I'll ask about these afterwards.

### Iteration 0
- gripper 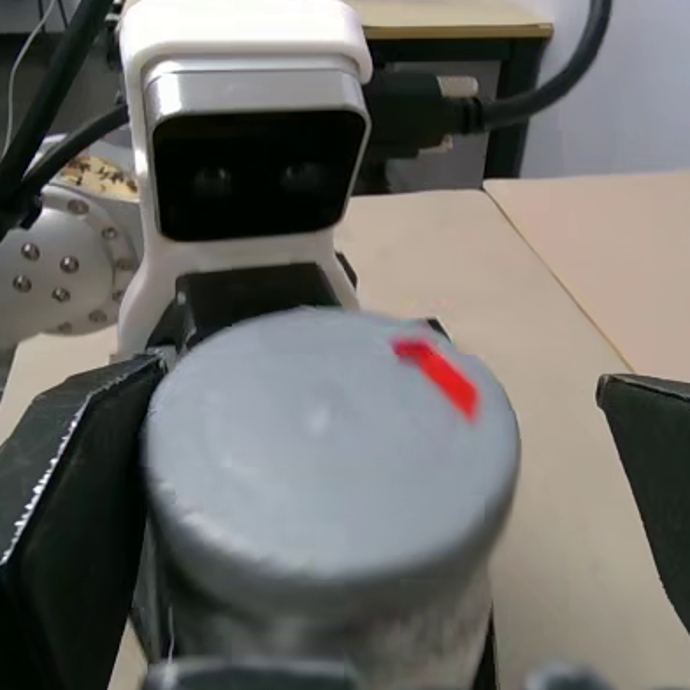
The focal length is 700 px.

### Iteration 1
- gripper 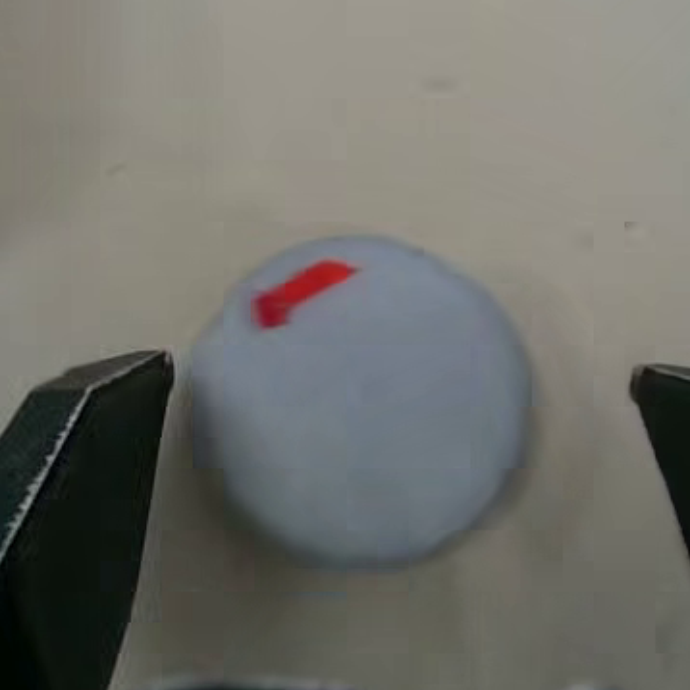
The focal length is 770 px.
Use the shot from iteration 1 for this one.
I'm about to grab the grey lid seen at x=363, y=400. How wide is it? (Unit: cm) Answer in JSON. {"estimate_cm": 4.9}
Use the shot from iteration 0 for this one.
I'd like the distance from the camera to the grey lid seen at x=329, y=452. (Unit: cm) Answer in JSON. {"estimate_cm": 8.1}
